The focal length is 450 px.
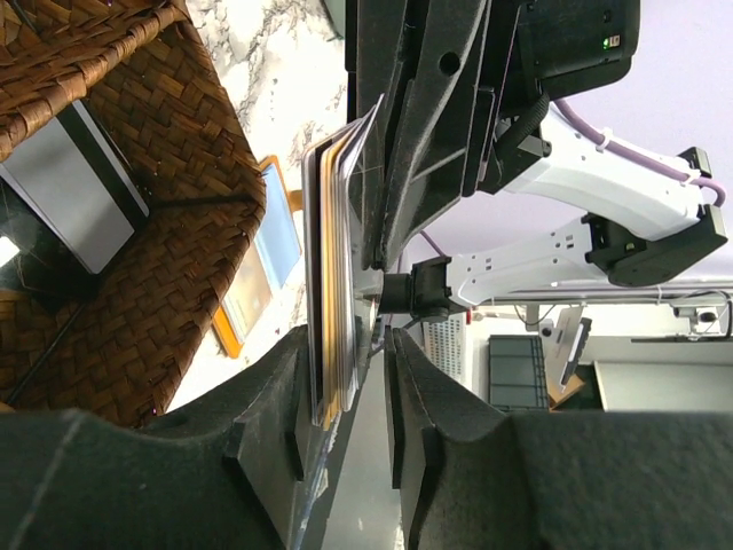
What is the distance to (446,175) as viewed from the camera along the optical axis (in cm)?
21.2

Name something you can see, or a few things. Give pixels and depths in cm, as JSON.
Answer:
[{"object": "card holder", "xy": [251, 287], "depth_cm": 35.3}, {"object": "grey-white card", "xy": [71, 183], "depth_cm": 20.8}]

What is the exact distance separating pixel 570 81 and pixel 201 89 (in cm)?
21.2

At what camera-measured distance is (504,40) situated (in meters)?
0.19

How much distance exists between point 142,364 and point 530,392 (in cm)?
289.3

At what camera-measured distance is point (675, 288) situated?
88.4 cm

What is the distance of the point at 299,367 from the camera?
0.12 meters

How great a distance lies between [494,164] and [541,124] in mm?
57

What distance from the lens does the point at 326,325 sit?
0.12 meters

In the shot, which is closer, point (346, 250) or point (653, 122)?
point (346, 250)

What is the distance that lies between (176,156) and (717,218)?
42.7 centimetres

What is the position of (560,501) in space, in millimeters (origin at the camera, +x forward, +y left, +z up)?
(30, -13, -15)

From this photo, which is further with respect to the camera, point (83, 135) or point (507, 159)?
point (507, 159)

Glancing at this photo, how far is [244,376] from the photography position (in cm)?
9.8

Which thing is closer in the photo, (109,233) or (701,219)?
(109,233)

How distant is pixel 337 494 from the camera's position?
1.783 ft

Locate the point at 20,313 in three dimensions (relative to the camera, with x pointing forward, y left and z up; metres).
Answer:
(0.187, 0.147, -0.014)

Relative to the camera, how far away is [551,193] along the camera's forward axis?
0.37 meters
